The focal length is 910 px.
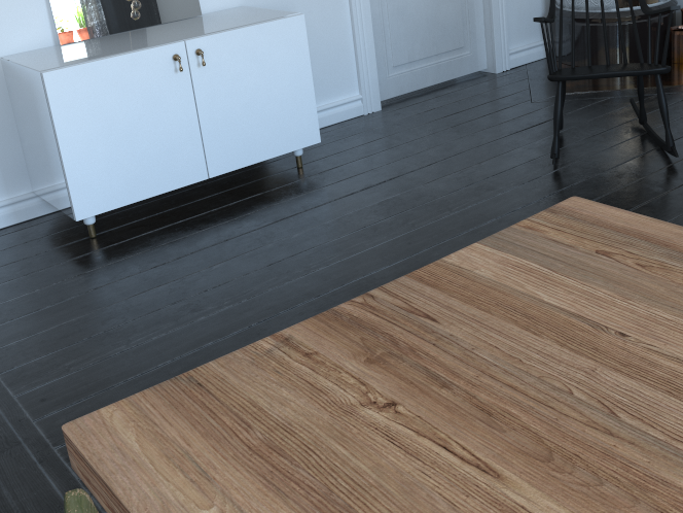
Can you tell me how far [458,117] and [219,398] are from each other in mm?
3741

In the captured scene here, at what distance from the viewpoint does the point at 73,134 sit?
3.56 m

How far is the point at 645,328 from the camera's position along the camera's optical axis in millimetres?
1273

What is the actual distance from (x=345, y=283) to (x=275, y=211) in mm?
814

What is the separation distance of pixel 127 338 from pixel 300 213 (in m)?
1.06

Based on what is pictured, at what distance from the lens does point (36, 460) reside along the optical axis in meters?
2.42

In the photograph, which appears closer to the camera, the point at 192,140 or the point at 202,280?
the point at 202,280

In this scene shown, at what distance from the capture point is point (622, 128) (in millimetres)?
4299

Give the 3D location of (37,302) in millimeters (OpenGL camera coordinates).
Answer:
(-1086, -159, -3309)

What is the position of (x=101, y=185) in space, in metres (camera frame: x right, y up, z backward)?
(-0.97, 0.29, -3.69)

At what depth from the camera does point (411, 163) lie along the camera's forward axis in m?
4.20

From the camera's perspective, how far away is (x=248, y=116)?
3993 mm

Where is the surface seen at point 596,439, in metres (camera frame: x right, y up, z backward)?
(0.30, -0.21, -1.07)

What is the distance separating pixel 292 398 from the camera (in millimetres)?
1223

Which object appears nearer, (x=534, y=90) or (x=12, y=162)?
(x=12, y=162)

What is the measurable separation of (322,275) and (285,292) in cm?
16

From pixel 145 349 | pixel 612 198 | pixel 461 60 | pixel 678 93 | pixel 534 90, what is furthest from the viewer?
pixel 461 60

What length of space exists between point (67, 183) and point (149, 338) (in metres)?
0.98

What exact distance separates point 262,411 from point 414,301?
34 centimetres

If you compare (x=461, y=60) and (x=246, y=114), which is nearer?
(x=246, y=114)

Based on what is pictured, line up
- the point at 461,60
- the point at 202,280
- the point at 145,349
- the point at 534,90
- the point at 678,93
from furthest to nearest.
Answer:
the point at 461,60, the point at 534,90, the point at 678,93, the point at 202,280, the point at 145,349

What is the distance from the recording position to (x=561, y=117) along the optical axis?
389cm

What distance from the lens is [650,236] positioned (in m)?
1.53
